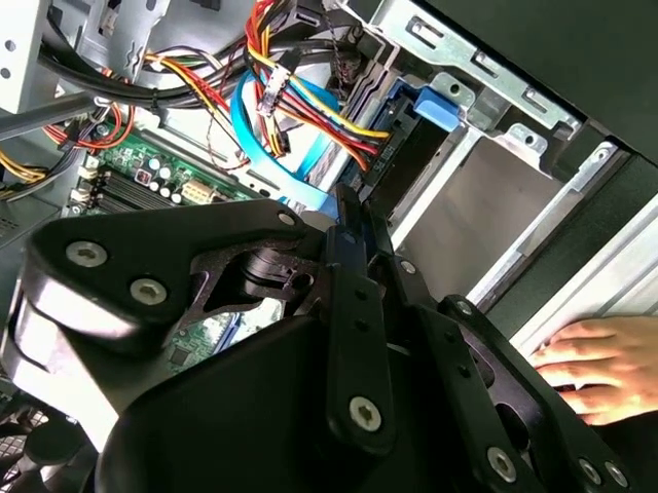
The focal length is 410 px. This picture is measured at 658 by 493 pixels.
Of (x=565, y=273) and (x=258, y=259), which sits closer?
(x=258, y=259)

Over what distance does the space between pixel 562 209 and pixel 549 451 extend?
0.102m

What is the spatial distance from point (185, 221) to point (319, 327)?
1.49 inches

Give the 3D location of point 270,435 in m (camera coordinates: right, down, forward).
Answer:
(-0.009, 0.030, 0.063)

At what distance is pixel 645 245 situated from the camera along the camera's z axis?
349mm

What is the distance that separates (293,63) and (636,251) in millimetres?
358

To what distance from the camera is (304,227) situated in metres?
0.116

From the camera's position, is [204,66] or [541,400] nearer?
[541,400]

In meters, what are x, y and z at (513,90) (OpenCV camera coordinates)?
(0.063, -0.052, 0.137)

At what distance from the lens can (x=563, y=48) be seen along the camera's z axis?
127 mm

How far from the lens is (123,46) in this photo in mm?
230

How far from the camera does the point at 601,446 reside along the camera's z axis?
0.088 metres

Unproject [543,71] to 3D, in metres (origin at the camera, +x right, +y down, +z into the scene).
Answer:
(0.070, -0.056, 0.130)

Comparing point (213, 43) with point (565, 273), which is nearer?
point (565, 273)

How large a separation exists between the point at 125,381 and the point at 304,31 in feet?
0.679

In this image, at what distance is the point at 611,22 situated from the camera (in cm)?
12.3

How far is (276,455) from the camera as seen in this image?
2.39 inches

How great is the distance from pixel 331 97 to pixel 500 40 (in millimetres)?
91

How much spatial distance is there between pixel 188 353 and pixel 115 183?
0.175 metres

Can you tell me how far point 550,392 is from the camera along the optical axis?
9.9 cm

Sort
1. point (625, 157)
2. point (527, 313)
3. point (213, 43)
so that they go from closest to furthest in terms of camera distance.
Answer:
point (625, 157)
point (527, 313)
point (213, 43)

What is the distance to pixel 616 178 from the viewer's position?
14.5cm

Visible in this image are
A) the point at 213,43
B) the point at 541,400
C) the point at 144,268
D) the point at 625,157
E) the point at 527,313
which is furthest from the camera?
the point at 213,43
